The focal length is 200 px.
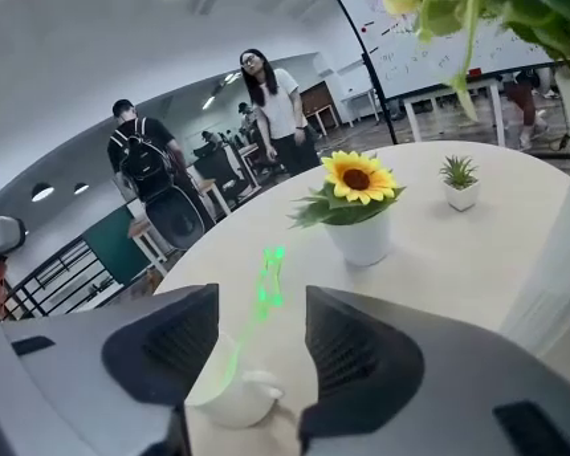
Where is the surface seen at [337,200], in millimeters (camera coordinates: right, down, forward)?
(57, -28, 212)

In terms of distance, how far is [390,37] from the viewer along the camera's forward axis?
0.690m

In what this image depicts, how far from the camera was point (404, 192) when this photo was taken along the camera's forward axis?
1.284ft

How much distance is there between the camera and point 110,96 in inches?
64.20

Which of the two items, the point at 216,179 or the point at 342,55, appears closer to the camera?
the point at 216,179

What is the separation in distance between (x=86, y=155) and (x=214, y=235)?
6.177 meters

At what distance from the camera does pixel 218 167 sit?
2568 mm

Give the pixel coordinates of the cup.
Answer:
(233,395)

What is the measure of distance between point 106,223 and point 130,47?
244.8 cm

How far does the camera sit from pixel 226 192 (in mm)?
2528

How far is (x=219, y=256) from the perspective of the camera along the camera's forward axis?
53.4 centimetres

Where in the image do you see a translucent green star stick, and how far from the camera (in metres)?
(267, 292), 0.358 metres

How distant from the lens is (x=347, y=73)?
3.589m

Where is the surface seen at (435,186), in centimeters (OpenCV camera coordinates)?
(30.9, -7.3, 35.6)

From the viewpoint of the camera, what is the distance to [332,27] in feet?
9.660

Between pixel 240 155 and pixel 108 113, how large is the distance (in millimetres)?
1981

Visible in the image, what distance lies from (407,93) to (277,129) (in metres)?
0.933

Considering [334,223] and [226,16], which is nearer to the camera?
[334,223]
